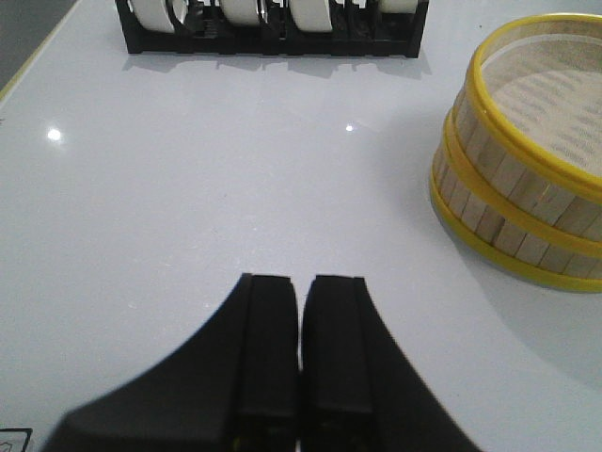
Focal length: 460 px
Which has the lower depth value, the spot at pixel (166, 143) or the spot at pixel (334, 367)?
the spot at pixel (334, 367)
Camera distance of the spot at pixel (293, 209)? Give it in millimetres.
433 mm
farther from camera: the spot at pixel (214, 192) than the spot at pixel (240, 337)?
yep
